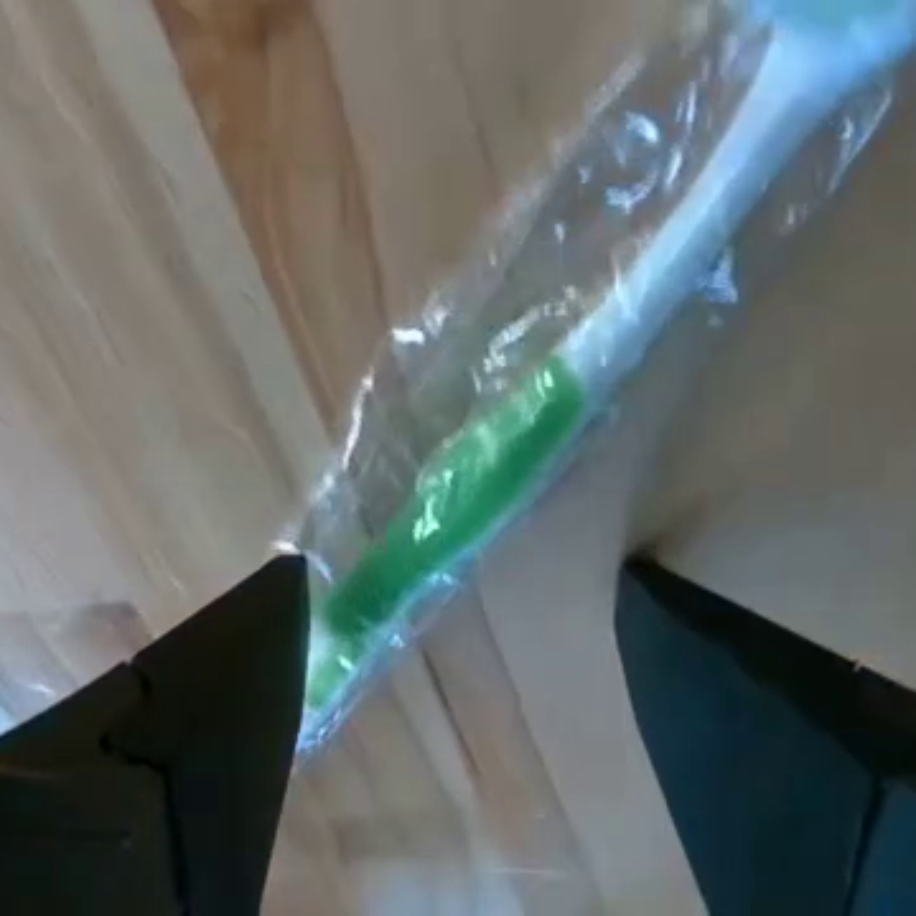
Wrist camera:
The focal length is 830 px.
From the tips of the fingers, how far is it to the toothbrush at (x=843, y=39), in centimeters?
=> 7.4 centimeters
